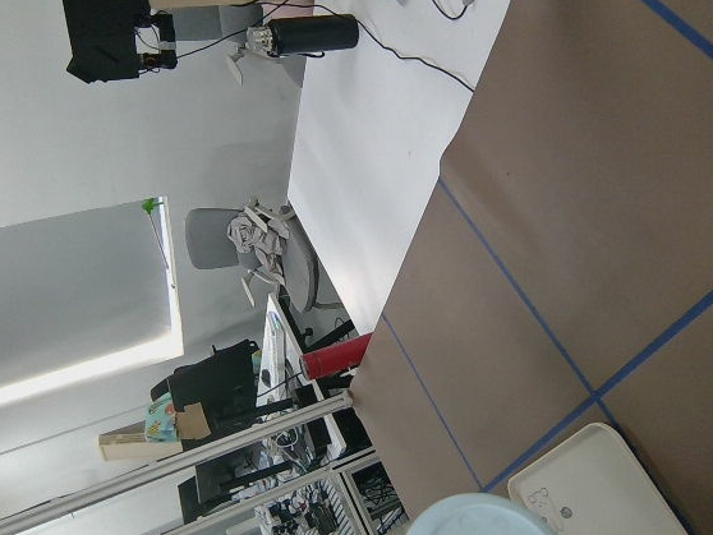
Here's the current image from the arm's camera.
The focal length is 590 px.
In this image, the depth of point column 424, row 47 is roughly 105.4 cm.
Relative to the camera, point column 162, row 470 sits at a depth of 138.0 cm.
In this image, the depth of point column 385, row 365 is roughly 130.7 cm.
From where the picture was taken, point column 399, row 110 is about 118.2 cm away.
